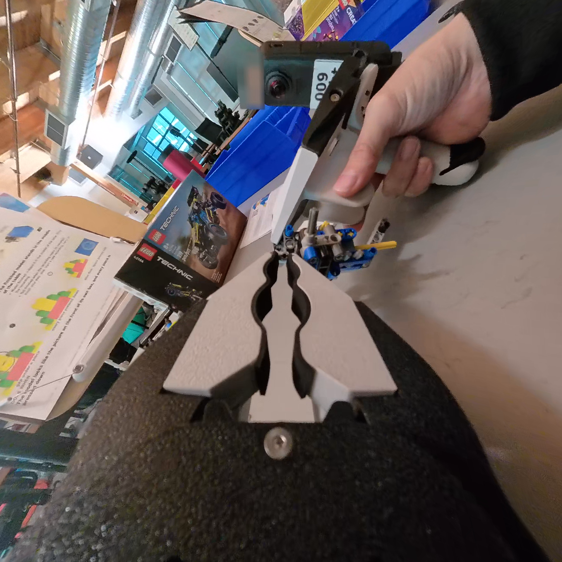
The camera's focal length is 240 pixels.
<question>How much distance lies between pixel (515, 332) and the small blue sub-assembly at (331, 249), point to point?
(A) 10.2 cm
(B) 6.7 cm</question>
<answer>A</answer>
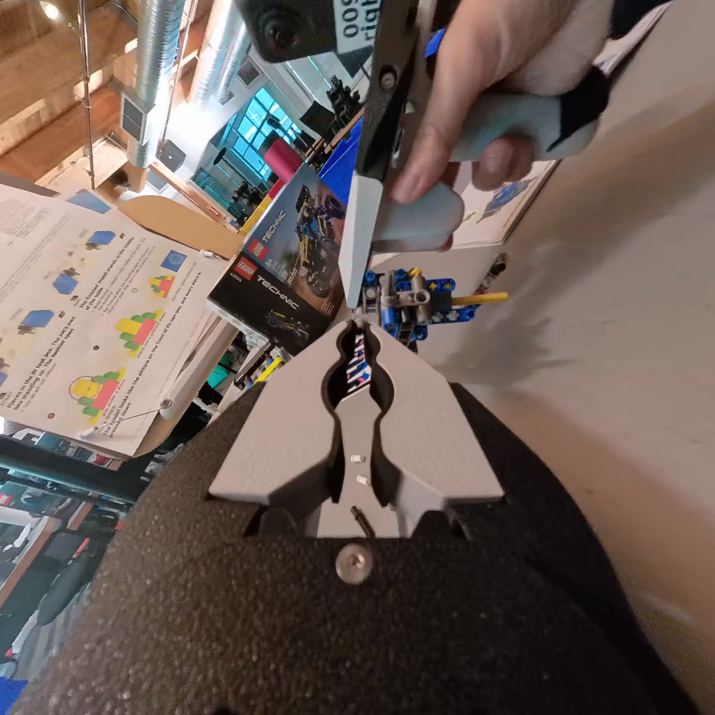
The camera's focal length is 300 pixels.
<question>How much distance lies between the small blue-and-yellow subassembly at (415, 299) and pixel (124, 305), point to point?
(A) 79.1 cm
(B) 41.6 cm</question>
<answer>B</answer>
